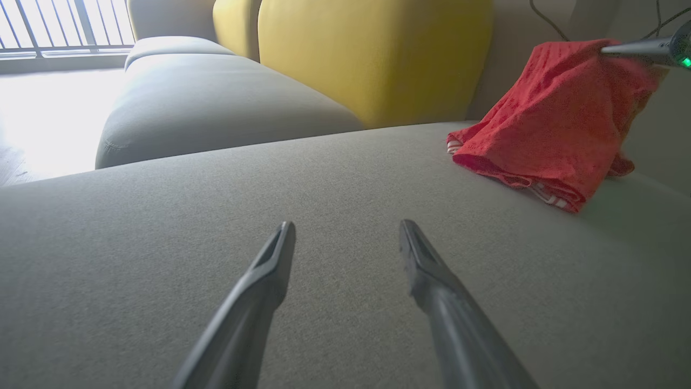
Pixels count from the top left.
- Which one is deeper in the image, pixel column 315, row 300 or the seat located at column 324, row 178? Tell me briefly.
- Farther: the seat located at column 324, row 178
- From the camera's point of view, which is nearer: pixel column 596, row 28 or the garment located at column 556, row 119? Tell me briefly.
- The garment located at column 556, row 119 is nearer.
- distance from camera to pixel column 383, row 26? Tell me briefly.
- Depth: 601 mm.
